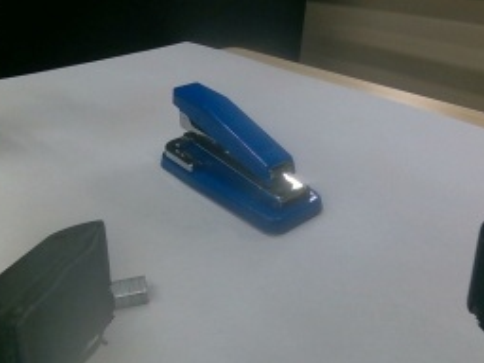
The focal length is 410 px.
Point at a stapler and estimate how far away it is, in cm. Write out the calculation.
Pixel: (225, 159)
Edge pixels: (214, 199), (261, 128)
Size in pixels = sqrt((261 - 214)**2 + (199 - 128)**2) = 85 px
Physical size ~ 5.7 cm
Depth = focal length * physical size / size in pixels = 410 * 5.7 / 85 = 27.5 cm
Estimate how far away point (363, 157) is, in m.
0.334
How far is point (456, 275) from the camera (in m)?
0.222
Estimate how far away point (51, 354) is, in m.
0.065
